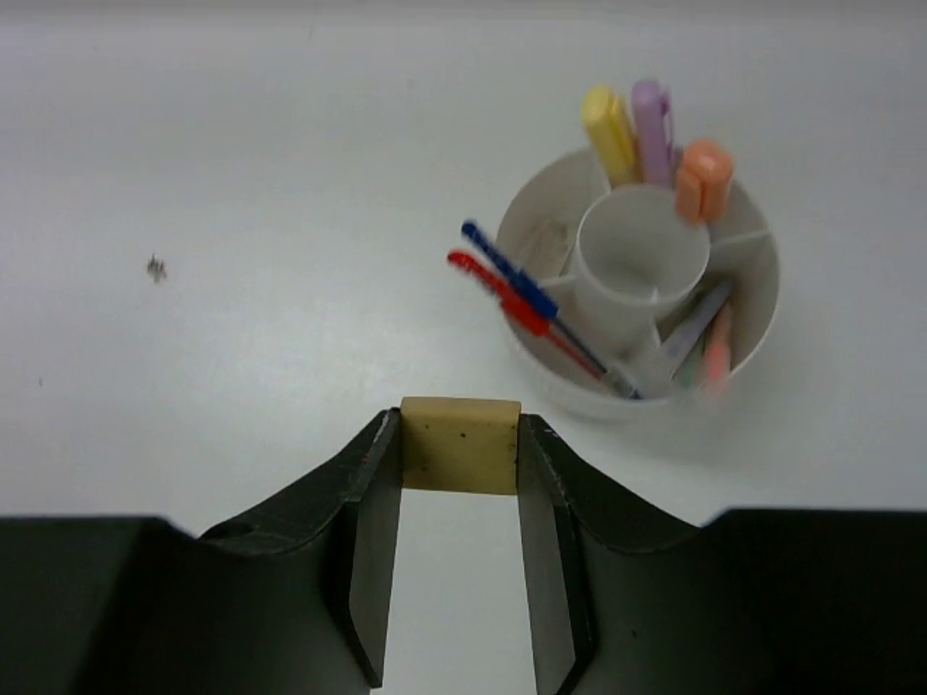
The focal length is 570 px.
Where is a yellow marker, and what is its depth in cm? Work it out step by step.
Location: (606, 122)
Edge pixels: (591, 140), (630, 129)
Apparent span = sqrt((630 - 591)^2 + (140 - 129)^2) = 41 px
Actual span ≈ 2.0 cm
Depth = focal length * actual span / apparent span = 570 * 2.0 / 41 = 27.8 cm
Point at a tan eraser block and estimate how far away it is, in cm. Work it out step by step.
Location: (458, 440)
Edge pixels: (455, 490), (461, 399)
Apparent span = sqrt((461 - 455)^2 + (490 - 399)^2) = 91 px
Actual span ≈ 2.3 cm
Depth = focal length * actual span / apparent span = 570 * 2.3 / 91 = 14.4 cm
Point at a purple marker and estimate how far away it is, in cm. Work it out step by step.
Location: (648, 97)
Edge pixels: (647, 80), (660, 185)
Apparent span = sqrt((660 - 647)^2 + (185 - 80)^2) = 106 px
Actual span ≈ 5.1 cm
Depth = focal length * actual span / apparent span = 570 * 5.1 / 106 = 27.4 cm
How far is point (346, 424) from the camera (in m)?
0.38
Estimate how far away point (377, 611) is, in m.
0.11
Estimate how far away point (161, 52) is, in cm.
47.3
